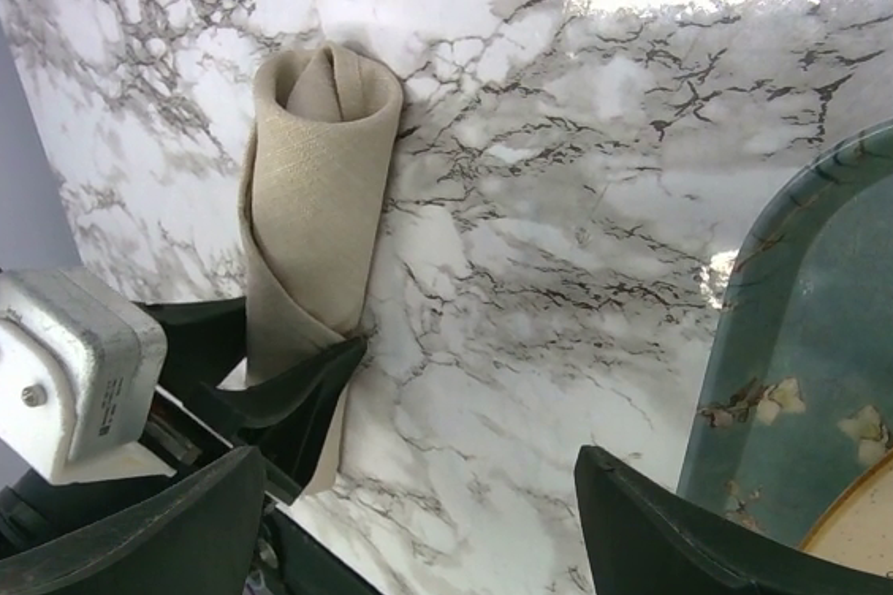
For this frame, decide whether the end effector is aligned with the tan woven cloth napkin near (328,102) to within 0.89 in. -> no
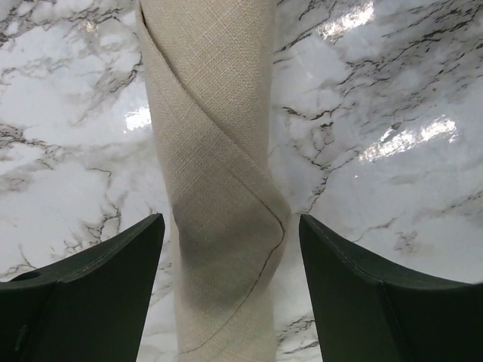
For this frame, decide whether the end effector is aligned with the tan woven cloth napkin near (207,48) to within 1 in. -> no
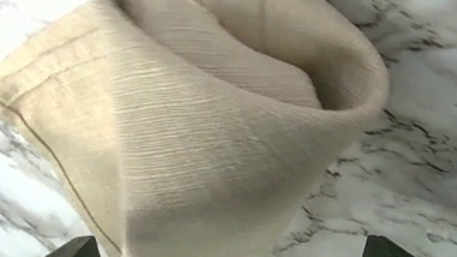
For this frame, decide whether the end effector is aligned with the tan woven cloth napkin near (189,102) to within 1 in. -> no
